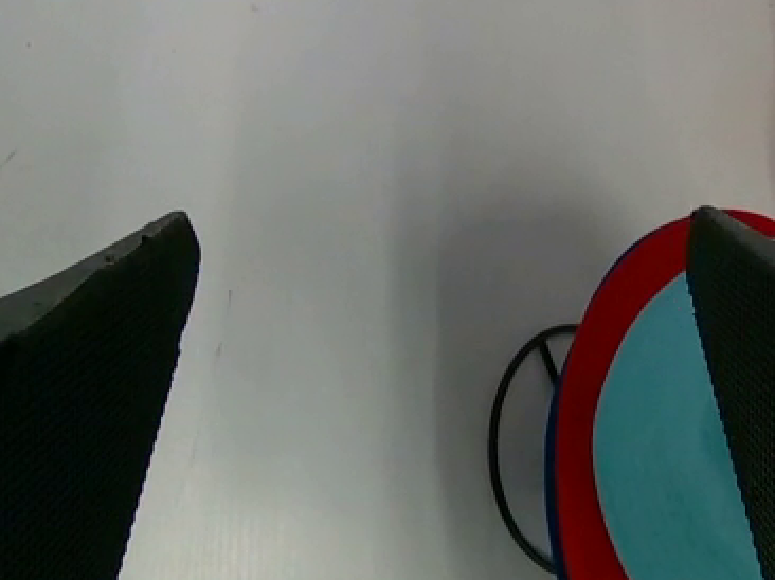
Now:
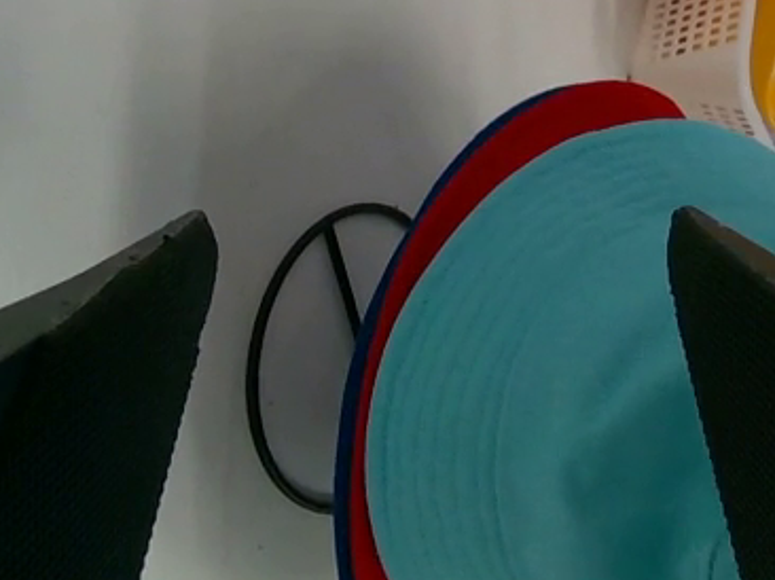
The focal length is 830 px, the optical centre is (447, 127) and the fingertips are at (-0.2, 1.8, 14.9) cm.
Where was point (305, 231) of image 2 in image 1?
[524, 345]
